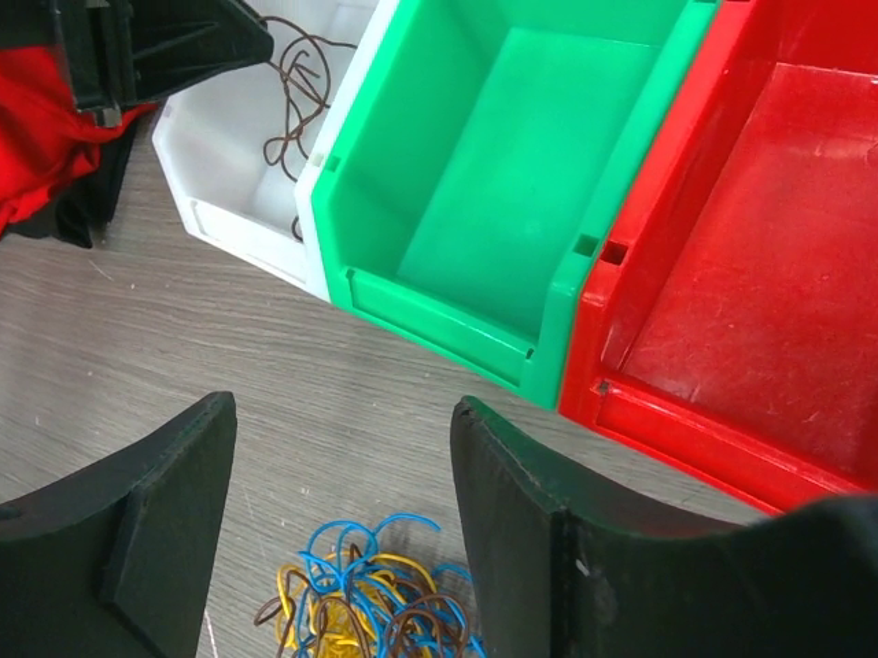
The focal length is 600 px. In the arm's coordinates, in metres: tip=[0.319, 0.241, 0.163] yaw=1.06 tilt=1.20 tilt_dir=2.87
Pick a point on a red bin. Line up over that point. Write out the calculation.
Red bin: at (793, 247)
Spot straight below the gripper: (510, 446)
Error right in the image ≈ 0.119 m
Error up in the image ≈ 0.070 m
Image right, in the arm's axes = (cos(yaw), sin(yaw)) = (cos(1.06), sin(1.06)) = (0.489, 0.872)
Image up, in the arm's axes = (-sin(yaw), cos(yaw)) = (-0.872, 0.489)
Move = error right × image right + error up × image up = 0.119 × (0.489, 0.872) + 0.070 × (-0.872, 0.489) = (-0.003, 0.138) m
Target = tip + move = (0.319, 0.241) + (-0.003, 0.138) = (0.316, 0.379) m
Distance to move = √((-0.003)² + 0.138²) = 0.138 m
Lined up before moving (within 0.02 m)? 0.138 ≥ 0.02, so no
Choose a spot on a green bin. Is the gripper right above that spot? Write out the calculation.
Green bin: at (504, 165)
Spot straight below the gripper: (510, 446)
Error right in the image ≈ 0.010 m
Error up in the image ≈ 0.137 m
Image right, in the arm's axes = (cos(yaw), sin(yaw)) = (cos(1.06), sin(1.06)) = (0.489, 0.872)
Image up, in the arm's axes = (-sin(yaw), cos(yaw)) = (-0.872, 0.489)
Move = error right × image right + error up × image up = 0.010 × (0.489, 0.872) + 0.137 × (-0.872, 0.489) = (-0.115, 0.076) m
Target = tip + move = (0.319, 0.241) + (-0.115, 0.076) = (0.204, 0.317) m
Distance to move = √((-0.115)² + 0.076²) = 0.138 m
Lined up (within 0.02 m)? 0.138 ≥ 0.02, so no
